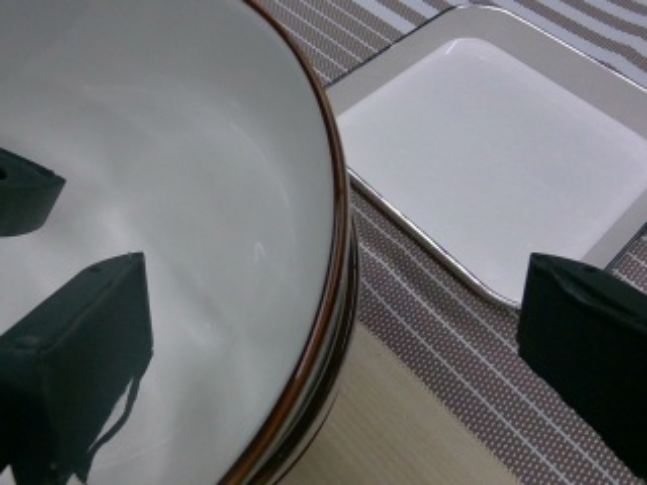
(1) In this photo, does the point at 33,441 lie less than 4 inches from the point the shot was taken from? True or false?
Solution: True.
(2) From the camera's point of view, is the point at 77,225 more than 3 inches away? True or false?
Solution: True.
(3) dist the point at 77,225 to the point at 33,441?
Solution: Approximately 4.4 inches.
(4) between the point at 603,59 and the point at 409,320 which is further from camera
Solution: The point at 603,59.
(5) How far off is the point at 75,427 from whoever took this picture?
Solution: Approximately 2.5 inches.
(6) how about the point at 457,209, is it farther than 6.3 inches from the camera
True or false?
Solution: True.
